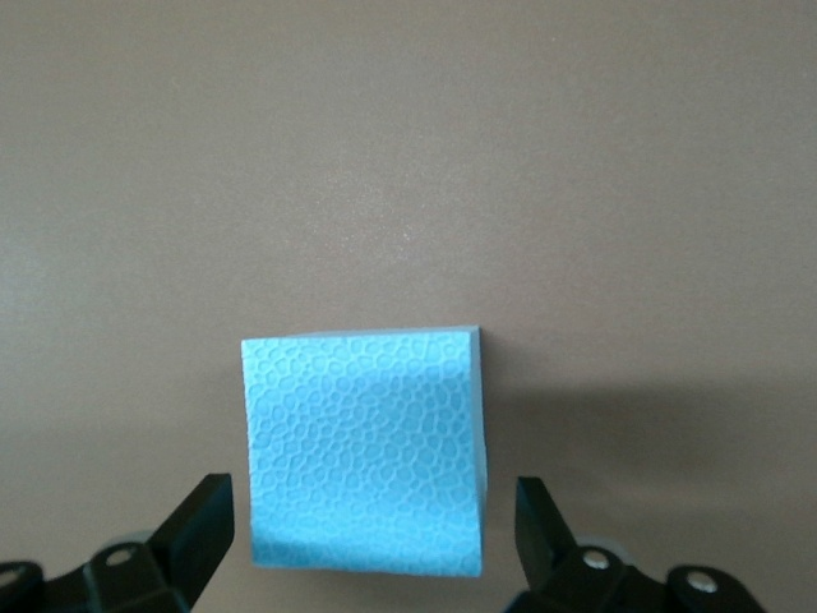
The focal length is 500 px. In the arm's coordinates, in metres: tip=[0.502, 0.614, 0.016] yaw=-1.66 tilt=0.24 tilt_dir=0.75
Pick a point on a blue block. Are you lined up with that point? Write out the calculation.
Blue block: at (370, 478)
Where the gripper would land: (379, 488)
Offset right in the image ≈ 0.008 m
Offset up in the image ≈ 0.016 m
Image right, in the arm's axes = (cos(yaw), sin(yaw)) = (cos(-1.66), sin(-1.66)) = (-0.089, -0.996)
Image up, in the arm's axes = (-sin(yaw), cos(yaw)) = (0.996, -0.089)
Move = offset right × image right + offset up × image up = 0.008 × (-0.089, -0.996) + 0.016 × (0.996, -0.089) = (0.015, -0.009) m
New position = tip + move = (0.502, 0.614) + (0.015, -0.009) = (0.517, 0.605) m
Length of the move = √(0.015² + (-0.009)²) = 0.017 m
Lined up (within 0.02 m)? 0.017 < 0.02, so yes
